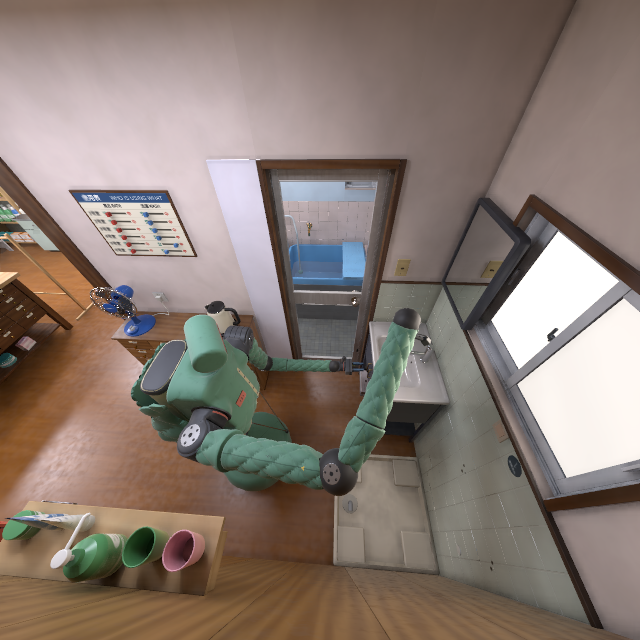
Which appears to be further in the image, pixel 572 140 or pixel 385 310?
pixel 385 310

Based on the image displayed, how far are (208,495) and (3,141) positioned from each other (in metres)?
2.284

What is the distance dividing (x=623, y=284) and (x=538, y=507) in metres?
0.726

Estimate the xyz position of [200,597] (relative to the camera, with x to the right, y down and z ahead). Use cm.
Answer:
(-28.4, 66.0, 57.3)

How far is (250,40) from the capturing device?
0.821 metres

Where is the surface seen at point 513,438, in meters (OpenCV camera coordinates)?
(0.716, 0.438, 0.891)

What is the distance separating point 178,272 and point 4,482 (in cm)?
215.9

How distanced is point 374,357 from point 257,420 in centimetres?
106.0

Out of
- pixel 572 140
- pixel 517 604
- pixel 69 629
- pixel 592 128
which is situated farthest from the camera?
pixel 517 604

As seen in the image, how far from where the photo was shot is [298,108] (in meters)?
0.944

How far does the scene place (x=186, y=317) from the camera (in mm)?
1841

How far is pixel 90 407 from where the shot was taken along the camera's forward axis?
2226 millimetres

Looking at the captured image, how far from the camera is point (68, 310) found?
310.1 centimetres

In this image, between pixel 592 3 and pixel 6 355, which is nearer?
pixel 592 3

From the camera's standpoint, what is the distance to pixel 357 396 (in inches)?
88.47

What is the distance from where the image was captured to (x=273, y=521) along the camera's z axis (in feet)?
5.430

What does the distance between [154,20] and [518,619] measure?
2.070 m

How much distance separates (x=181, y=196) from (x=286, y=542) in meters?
2.176

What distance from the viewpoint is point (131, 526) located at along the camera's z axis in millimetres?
676

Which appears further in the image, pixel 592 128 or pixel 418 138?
pixel 418 138

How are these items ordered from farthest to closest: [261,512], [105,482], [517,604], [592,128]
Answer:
[105,482], [261,512], [517,604], [592,128]

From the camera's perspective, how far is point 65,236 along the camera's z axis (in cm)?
142.7

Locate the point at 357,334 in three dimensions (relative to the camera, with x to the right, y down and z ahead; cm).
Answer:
(31.9, 12.3, 204.9)
